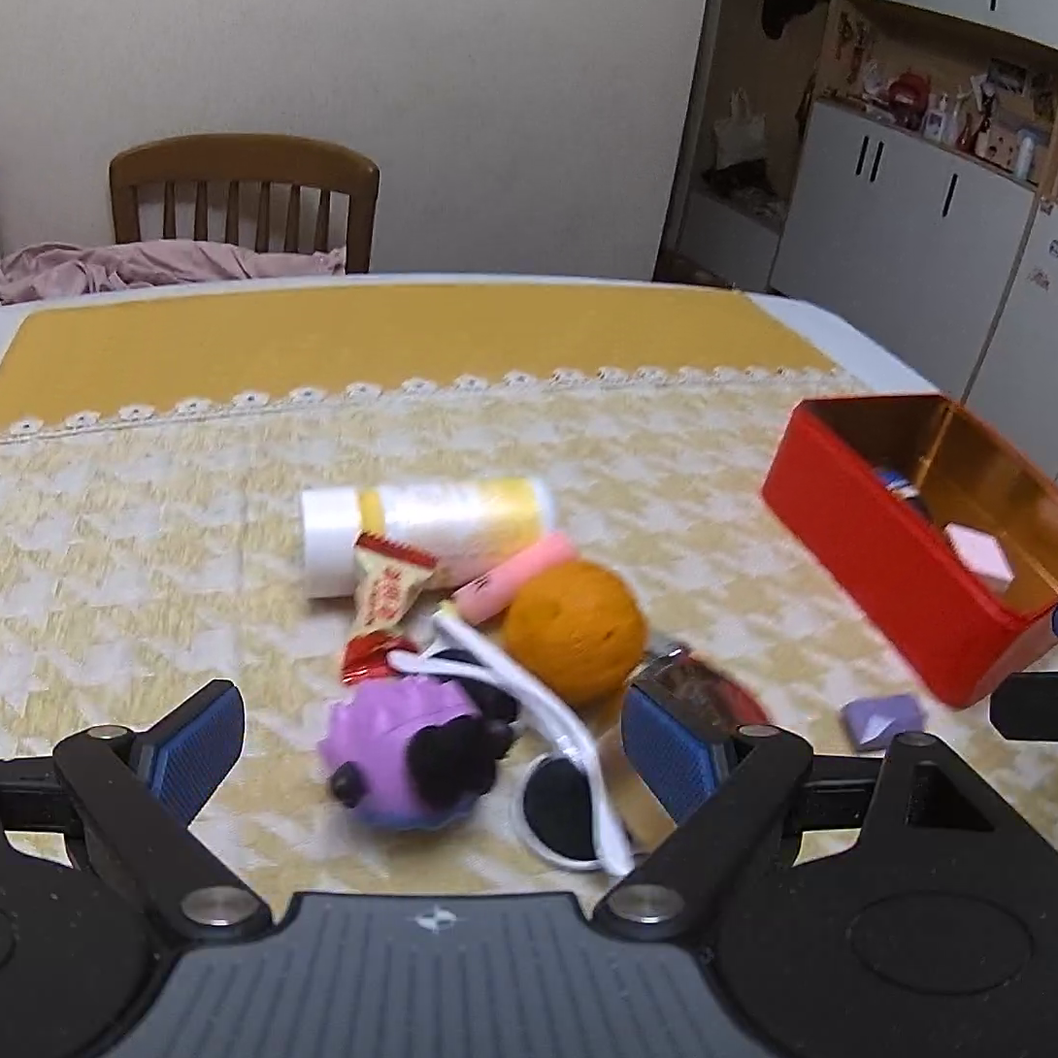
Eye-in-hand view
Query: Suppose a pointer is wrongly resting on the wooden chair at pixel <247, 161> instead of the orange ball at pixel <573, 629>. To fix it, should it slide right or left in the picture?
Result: Right
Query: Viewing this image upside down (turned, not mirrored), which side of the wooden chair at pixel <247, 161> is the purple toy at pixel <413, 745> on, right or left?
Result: Left
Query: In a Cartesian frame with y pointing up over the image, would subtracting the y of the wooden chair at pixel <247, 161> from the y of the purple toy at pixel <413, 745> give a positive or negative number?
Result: Negative
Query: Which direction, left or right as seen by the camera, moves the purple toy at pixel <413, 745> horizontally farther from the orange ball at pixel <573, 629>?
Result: Left
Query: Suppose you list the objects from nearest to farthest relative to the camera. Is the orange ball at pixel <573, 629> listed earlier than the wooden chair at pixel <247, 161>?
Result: Yes
